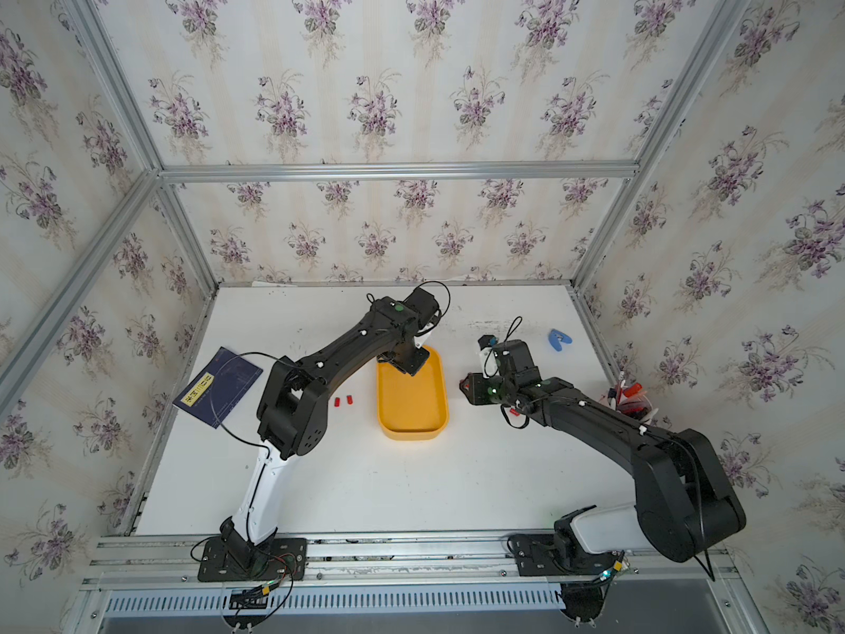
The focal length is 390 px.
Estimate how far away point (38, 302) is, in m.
0.650
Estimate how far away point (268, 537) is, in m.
0.651
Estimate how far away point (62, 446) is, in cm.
67.9
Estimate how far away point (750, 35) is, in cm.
71.3
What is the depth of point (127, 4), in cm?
72.3
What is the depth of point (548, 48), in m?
0.798
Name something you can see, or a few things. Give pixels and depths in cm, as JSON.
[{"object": "blue plastic clip", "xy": [554, 335], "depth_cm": 108.5}, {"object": "dark blue booklet", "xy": [210, 397], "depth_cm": 96.2}, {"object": "aluminium rail frame front", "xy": [464, 583], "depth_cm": 72.7}, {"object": "pink pen holder cup", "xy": [634, 401], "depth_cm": 86.1}]
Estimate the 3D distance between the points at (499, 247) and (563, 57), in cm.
49.9
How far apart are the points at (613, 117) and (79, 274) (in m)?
1.171
